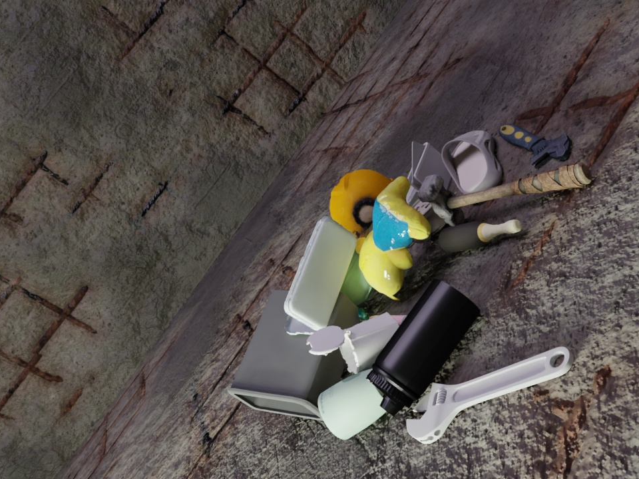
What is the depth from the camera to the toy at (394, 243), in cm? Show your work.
Edge pixels: (409, 181), (361, 271)
Real span across the view ≈ 18.7 cm
Span in the image = √((409 - 361)² + (271 - 181)²) = 102 px
Focal length ≈ 610 px
Depth = focal length · real span / span in the image = 610 · 18.7 / 102 = 111.8 cm
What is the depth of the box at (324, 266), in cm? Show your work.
Edge pixels: (332, 219), (292, 326)
Real span across the view ≈ 21.4 cm
Span in the image = √((332 - 292)² + (326 - 219)²) = 114 px
Depth = focal length · real span / span in the image = 610 · 21.4 / 114 = 114.5 cm
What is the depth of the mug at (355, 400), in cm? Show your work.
Edge pixels: (324, 423), (378, 390)
Real span across the view ≈ 10.3 cm
Span in the image = √((378 - 324)² + (423 - 390)²) = 63 px
Depth = focal length · real span / span in the image = 610 · 10.3 / 63 = 99.7 cm
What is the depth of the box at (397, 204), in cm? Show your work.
Edge pixels: (380, 192), (426, 237)
Real span across the view ≈ 14.5 cm
Span in the image = √((426 - 380)² + (237 - 192)²) = 64 px
Depth = focal length · real span / span in the image = 610 · 14.5 / 64 = 138.2 cm
